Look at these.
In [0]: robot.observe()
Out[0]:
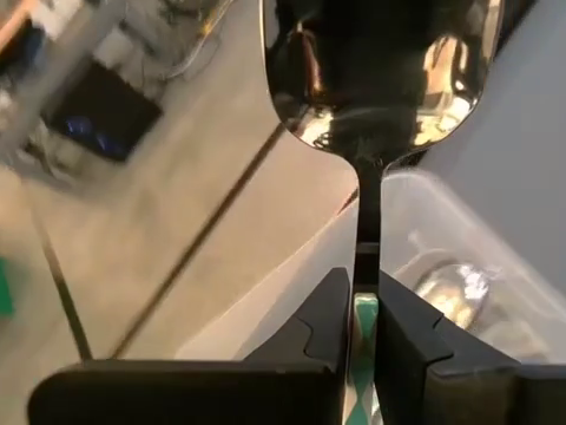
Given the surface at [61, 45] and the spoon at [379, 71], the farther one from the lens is the surface at [61, 45].
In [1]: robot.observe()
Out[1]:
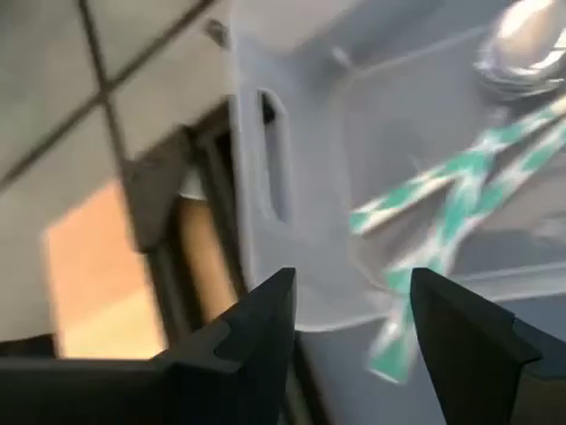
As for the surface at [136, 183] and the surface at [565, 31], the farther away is the surface at [136, 183].
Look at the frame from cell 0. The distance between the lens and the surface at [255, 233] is five feet.
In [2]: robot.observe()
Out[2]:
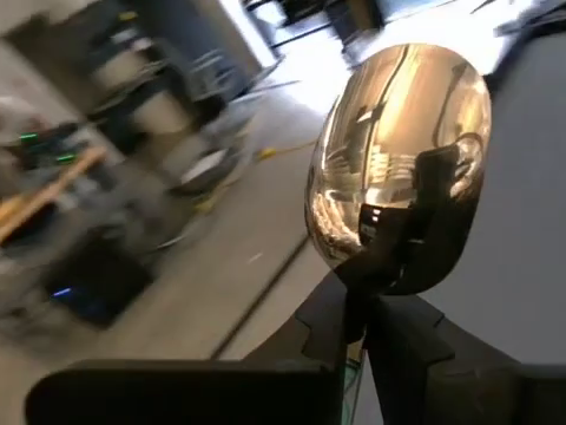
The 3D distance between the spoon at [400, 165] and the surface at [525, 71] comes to two feet.
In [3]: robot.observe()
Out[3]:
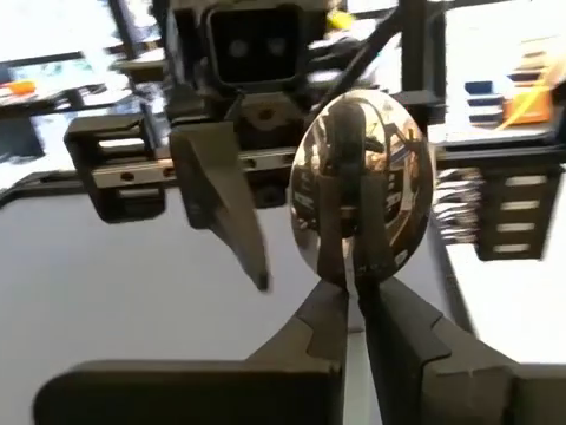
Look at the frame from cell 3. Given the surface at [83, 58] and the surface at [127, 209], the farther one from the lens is the surface at [83, 58].
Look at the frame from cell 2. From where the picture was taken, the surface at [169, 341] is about seven feet away.
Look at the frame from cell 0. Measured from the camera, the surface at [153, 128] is eight feet away.
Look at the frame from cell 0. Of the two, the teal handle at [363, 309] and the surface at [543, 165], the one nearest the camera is the teal handle at [363, 309].
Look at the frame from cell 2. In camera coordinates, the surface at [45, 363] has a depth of nine feet.
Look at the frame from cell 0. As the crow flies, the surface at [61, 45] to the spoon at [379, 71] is nine feet.
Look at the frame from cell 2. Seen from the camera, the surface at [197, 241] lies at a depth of nine feet.
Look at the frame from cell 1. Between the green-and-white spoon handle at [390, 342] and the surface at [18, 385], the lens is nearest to the surface at [18, 385].
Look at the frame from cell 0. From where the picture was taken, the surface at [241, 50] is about eight feet away.
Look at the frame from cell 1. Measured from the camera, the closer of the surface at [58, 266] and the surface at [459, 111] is the surface at [459, 111].
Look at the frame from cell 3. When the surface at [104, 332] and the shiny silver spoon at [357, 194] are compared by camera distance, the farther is the surface at [104, 332].
